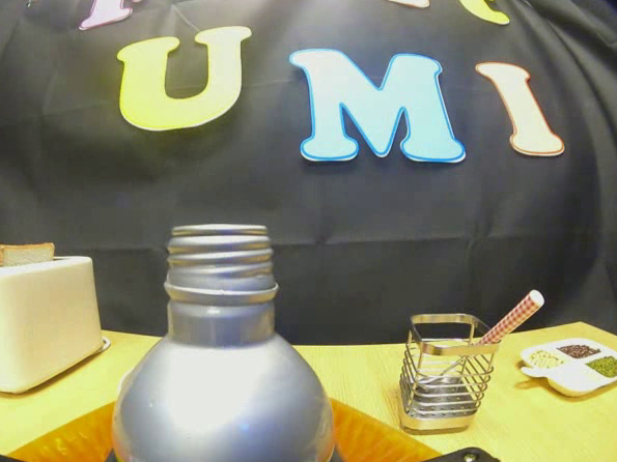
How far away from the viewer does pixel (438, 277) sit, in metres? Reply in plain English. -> The camera sees pixel (438, 277) at a depth of 0.600 m.
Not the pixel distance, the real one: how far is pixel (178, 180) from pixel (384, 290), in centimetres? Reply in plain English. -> Measured in 3D, the distance from pixel (178, 180) to pixel (384, 290) is 44.0 cm.
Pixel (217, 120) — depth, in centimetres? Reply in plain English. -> From the lens, pixel (217, 120) is about 60.5 cm away.
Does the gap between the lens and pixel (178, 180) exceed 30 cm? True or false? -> True.
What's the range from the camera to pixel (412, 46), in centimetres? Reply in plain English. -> The z-distance from the camera to pixel (412, 46) is 63.9 cm.
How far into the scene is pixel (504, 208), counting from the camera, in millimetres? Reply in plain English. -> Looking through the camera, pixel (504, 208) is about 613 mm away.
